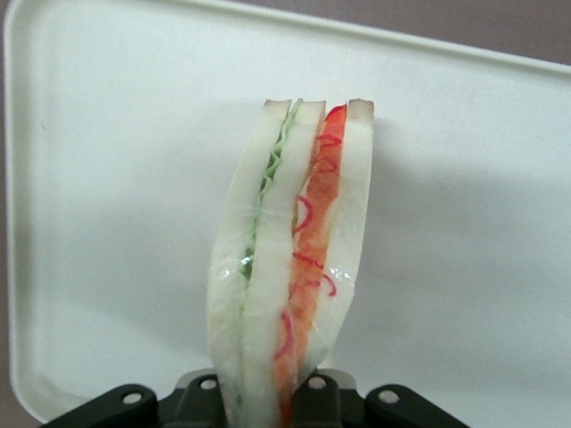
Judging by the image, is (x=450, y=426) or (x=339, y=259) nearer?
(x=450, y=426)

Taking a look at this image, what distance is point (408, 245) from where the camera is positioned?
0.232 meters

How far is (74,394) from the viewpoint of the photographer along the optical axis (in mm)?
286

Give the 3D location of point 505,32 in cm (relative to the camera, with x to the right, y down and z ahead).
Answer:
(10.8, -8.9, 20.3)

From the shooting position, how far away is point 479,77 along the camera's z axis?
0.209 meters

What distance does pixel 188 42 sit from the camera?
0.720 feet

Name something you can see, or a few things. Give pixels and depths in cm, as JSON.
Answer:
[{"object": "sandwich", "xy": [292, 274], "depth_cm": 13.6}]

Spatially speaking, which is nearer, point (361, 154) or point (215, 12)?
point (361, 154)

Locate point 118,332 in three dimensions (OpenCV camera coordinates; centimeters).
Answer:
(-10.3, 7.4, 27.0)

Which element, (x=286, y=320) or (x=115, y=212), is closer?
(x=286, y=320)

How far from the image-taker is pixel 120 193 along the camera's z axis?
9.67 inches

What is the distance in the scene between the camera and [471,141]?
21.7 centimetres

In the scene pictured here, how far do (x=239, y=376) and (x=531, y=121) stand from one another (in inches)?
7.46

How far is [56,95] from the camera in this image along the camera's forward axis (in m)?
0.234

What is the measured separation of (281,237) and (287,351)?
0.037 m

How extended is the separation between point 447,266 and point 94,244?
203 millimetres

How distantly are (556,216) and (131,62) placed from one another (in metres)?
0.239

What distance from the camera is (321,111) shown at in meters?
0.175
